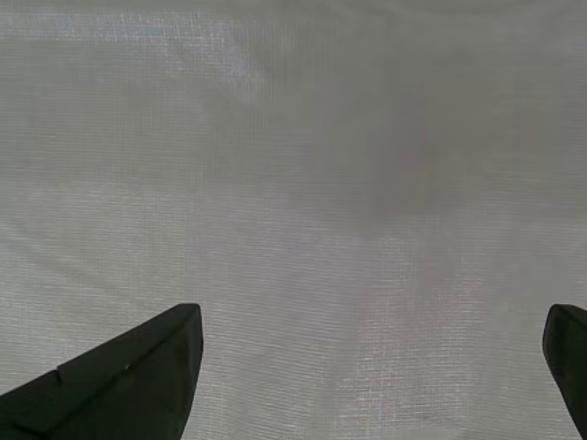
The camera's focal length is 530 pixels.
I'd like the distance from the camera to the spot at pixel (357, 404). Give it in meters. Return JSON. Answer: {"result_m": 0.205}
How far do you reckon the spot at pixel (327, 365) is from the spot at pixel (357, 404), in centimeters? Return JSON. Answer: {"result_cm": 1.9}
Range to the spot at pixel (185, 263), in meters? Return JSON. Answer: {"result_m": 0.217}
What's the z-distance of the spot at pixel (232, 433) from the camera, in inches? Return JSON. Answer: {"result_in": 8.3}
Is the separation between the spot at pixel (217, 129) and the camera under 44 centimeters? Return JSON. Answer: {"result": true}
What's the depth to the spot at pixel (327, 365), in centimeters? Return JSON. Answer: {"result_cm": 20.7}
